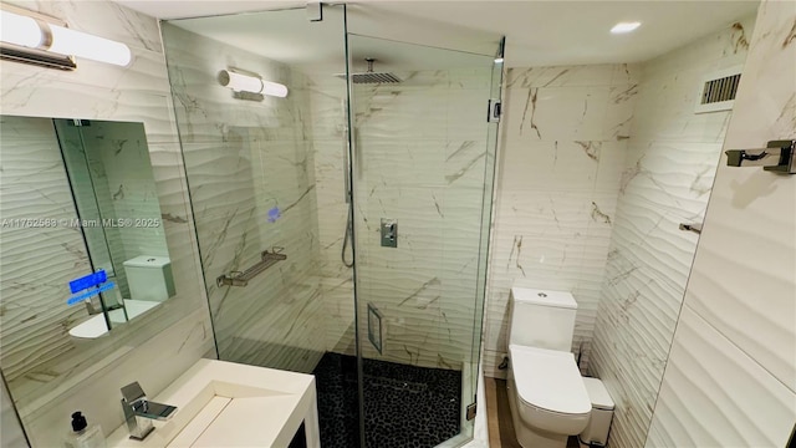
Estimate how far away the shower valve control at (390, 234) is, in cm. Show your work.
Endpoints: (389, 218), (389, 247)
Physical size ~ 20.2 cm
Size in pixels = 247 - 218 = 29 px
Focal length ~ 320 px
Distance from the camera = focal length * physical size / size in pixels = 320 * 20.2 / 29 = 222.9 cm
